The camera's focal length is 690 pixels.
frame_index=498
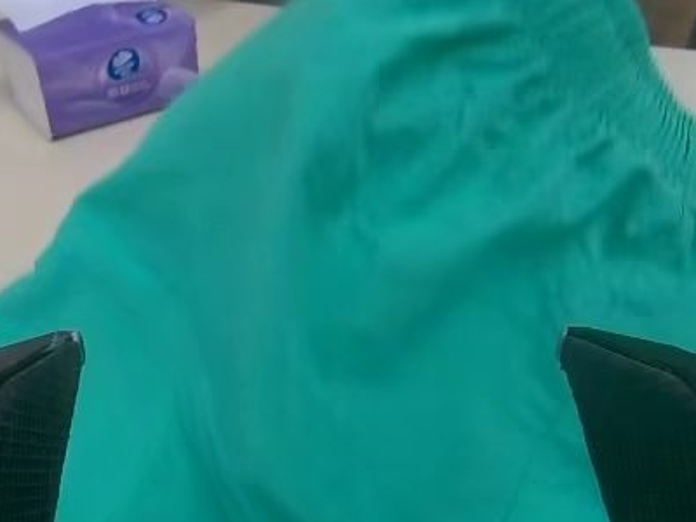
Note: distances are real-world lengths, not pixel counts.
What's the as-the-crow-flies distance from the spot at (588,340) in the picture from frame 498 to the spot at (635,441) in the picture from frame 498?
Around 1.8 cm, point to point.
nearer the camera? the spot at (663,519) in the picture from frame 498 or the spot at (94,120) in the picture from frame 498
The spot at (663,519) in the picture from frame 498 is nearer.
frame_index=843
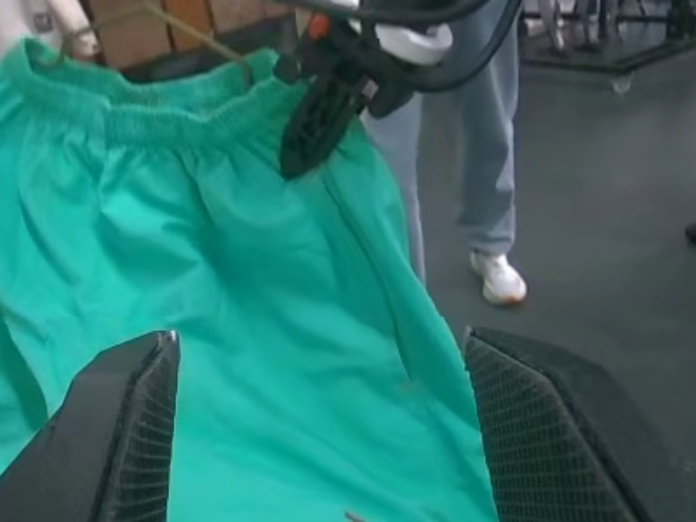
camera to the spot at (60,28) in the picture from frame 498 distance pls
The depth is 44.0 cm.
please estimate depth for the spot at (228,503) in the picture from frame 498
I'd say 18.7 cm.
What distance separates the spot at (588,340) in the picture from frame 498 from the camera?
It's roughly 10.2 cm from the lens.
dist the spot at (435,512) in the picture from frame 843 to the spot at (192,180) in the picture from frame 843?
That's roughly 24.0 cm.
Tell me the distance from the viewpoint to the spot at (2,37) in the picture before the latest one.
44.8 cm or so.
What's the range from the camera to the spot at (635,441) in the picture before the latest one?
I'd say 8.8 cm.
